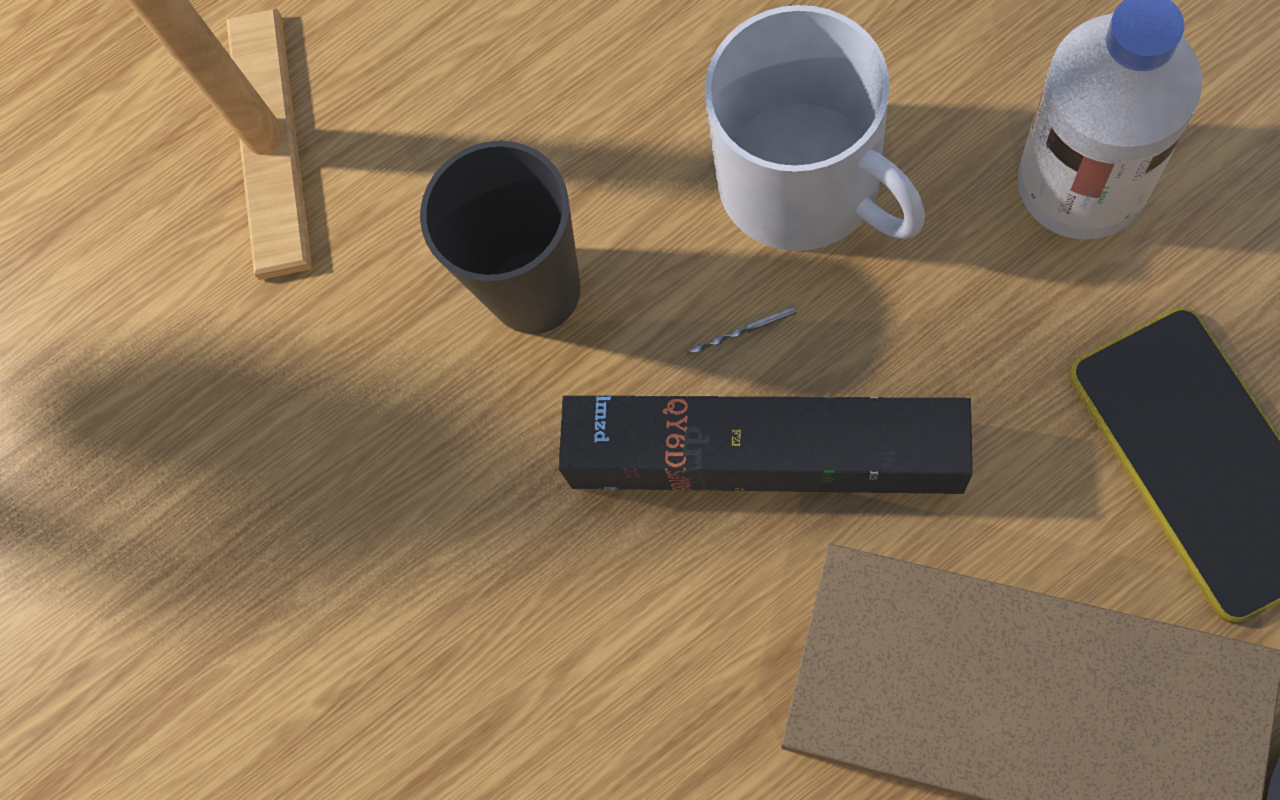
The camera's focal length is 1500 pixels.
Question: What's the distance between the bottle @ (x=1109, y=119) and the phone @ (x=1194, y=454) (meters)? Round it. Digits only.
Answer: 0.18

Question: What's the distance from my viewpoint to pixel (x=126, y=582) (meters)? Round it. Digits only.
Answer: 0.78

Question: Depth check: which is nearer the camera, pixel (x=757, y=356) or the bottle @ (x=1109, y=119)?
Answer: bottle @ (x=1109, y=119)

